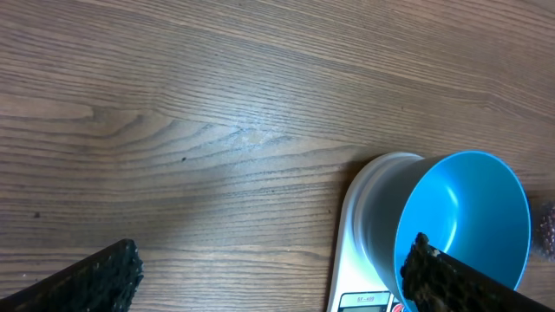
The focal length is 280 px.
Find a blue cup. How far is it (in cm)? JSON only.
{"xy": [452, 198], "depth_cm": 31.9}
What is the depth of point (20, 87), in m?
0.224
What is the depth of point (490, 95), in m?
0.402
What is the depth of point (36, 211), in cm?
22.9
